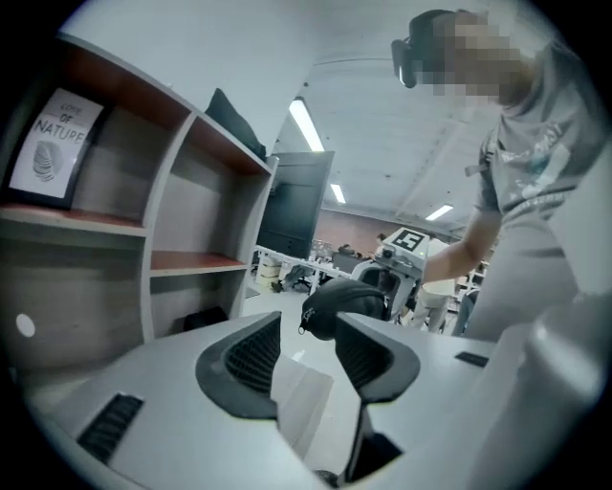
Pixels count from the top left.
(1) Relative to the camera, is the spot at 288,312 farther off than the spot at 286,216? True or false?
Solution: true
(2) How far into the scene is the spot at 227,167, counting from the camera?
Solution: 37.5 cm
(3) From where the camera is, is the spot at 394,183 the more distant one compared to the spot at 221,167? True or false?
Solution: true
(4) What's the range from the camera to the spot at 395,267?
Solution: 24.8 cm
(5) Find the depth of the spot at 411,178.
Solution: 247.6 cm
